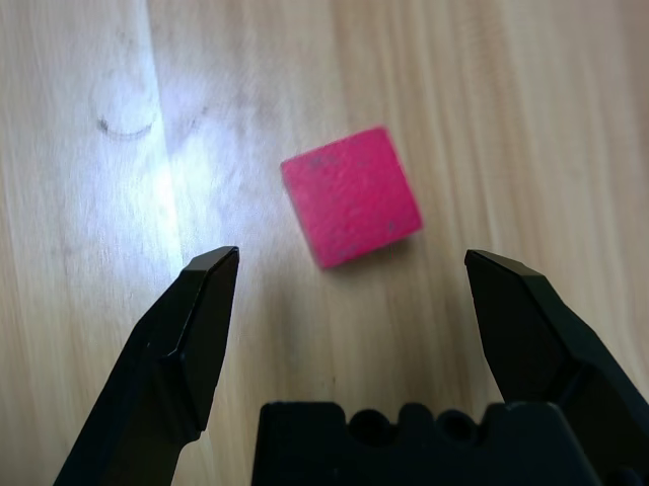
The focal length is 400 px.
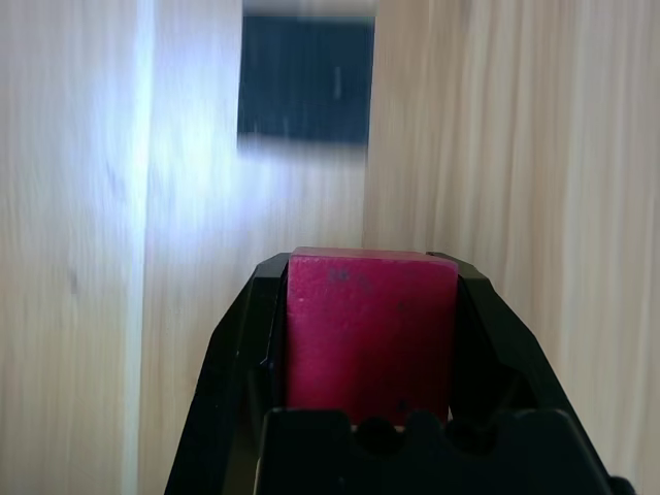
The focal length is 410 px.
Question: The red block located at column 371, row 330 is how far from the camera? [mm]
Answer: 101mm

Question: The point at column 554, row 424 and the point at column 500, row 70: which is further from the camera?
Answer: the point at column 500, row 70

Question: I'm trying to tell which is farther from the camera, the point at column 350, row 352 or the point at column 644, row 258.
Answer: the point at column 644, row 258

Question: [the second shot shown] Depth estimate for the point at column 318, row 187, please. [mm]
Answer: 164mm

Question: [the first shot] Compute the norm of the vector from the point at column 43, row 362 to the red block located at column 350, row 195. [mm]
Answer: 148mm

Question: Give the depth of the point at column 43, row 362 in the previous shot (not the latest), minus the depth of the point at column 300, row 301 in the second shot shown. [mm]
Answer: 68mm

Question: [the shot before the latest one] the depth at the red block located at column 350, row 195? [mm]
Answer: 147mm

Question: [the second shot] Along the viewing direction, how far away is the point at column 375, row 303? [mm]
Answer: 101mm

